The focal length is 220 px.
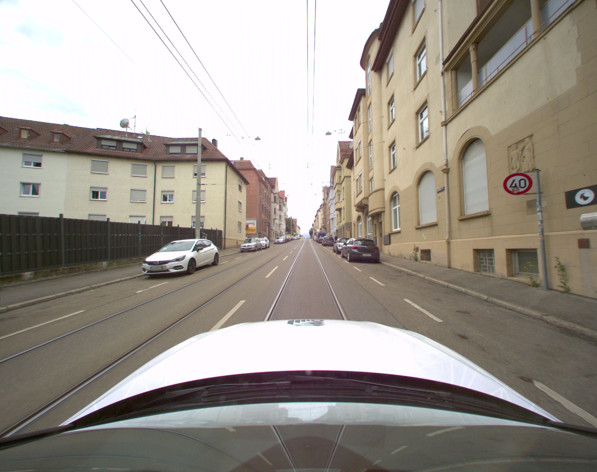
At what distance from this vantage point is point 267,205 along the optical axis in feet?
168

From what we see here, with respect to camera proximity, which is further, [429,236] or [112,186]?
[112,186]

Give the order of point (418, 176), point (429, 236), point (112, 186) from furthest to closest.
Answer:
point (112, 186) → point (418, 176) → point (429, 236)

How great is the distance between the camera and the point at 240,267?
36.4 feet

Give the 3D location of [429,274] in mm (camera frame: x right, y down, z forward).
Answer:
(4724, 1472, 8334)

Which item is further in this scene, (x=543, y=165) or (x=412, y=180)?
(x=412, y=180)

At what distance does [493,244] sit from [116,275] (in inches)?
538

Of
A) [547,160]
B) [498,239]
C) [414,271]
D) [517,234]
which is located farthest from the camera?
[414,271]

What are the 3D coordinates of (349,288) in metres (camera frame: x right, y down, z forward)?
(1.37, 1.56, 6.60)

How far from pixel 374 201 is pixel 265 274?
1226 cm

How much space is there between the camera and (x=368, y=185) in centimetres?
1965

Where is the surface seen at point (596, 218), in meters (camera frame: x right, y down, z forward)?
(5.97, -0.32, 4.54)

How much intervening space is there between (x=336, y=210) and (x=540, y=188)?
3510 centimetres

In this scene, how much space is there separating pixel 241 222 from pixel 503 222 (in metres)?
28.1

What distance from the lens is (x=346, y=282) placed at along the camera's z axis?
292 inches

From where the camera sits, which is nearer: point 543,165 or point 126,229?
point 543,165

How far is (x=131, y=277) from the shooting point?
8687 millimetres

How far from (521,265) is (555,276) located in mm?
940

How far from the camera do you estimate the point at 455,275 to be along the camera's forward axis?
7.71m

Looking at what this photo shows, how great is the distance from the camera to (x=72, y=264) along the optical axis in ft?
28.6

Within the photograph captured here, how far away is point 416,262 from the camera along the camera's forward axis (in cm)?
1141

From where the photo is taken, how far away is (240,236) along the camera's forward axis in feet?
98.9

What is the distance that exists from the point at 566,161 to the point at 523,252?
246 centimetres
